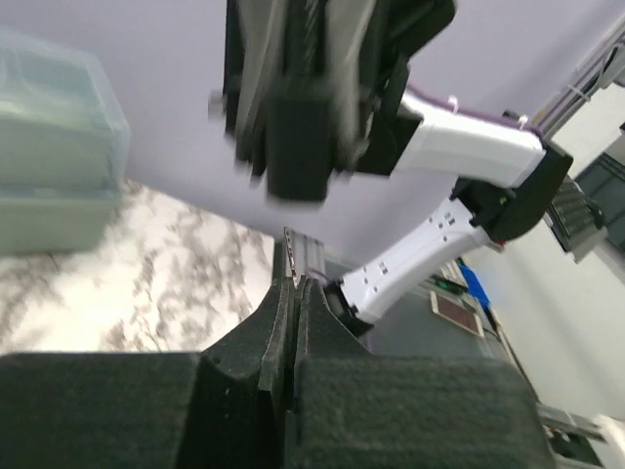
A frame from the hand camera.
The point at (587, 341) or the point at (529, 298), farther from camera?
[1] the point at (587, 341)
[2] the point at (529, 298)
2
The key at (291, 252) or the point at (197, 19), farther from camera?
[1] the key at (291, 252)
[2] the point at (197, 19)
1
The point at (183, 255) or the point at (551, 324), farther from camera?
[1] the point at (551, 324)
[2] the point at (183, 255)
1
The point at (259, 39) or the point at (534, 102), farther from camera?
[1] the point at (259, 39)
[2] the point at (534, 102)
2
What's the spatial distance between the key at (291, 252) and the point at (529, 298)?
[1] 107 centimeters
[2] 235 centimeters
2
how far away is the point at (259, 39) from the point at (587, 341)
[1] 262 centimeters
[2] 740 centimeters
[3] 441 centimeters
1
